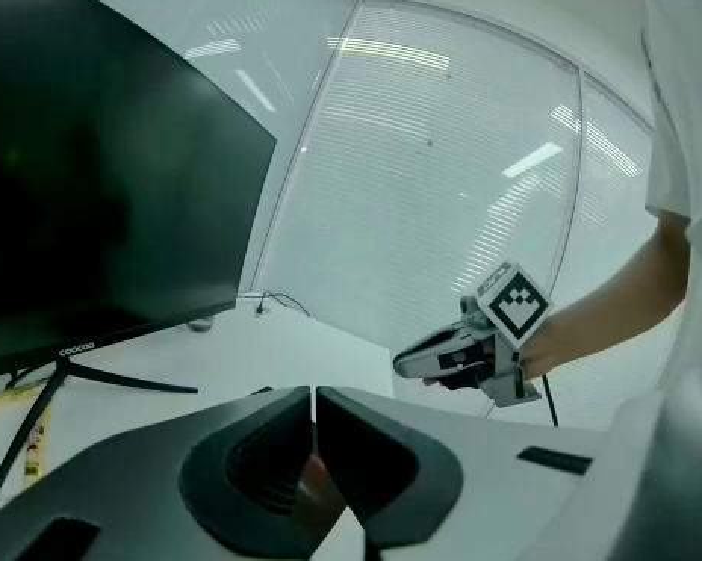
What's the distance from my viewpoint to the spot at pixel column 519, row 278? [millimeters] Roughly 217 millimeters
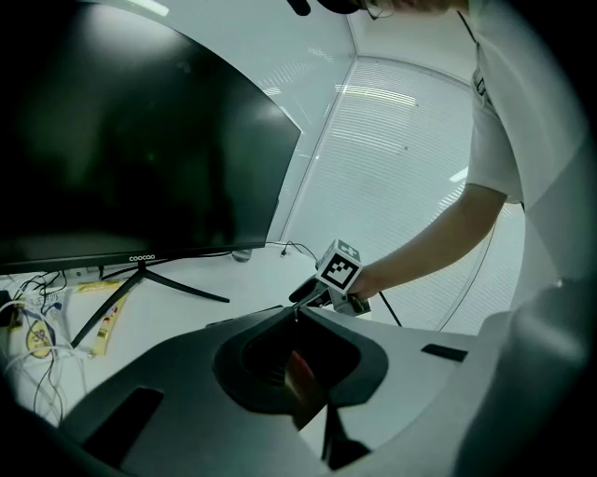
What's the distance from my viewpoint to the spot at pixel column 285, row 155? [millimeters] Roughly 332 millimeters
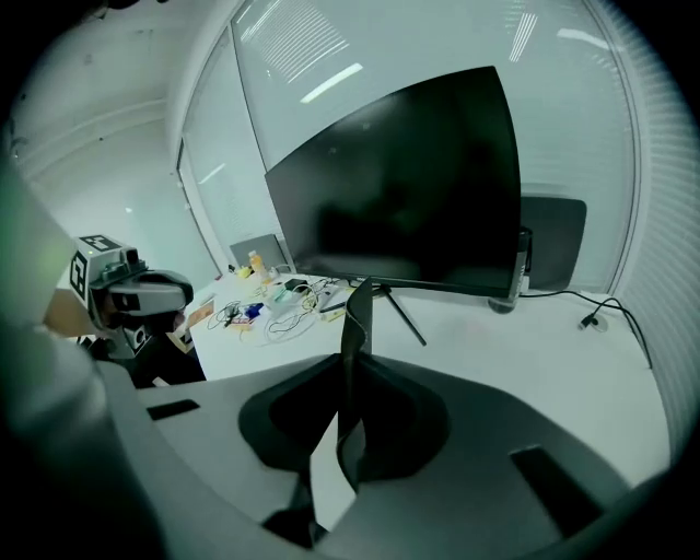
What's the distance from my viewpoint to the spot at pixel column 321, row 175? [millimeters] Roughly 311 millimeters
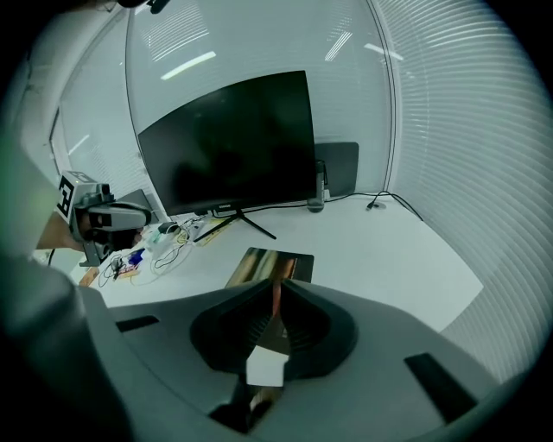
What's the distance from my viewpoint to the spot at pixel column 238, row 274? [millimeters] Roughly 313 millimeters
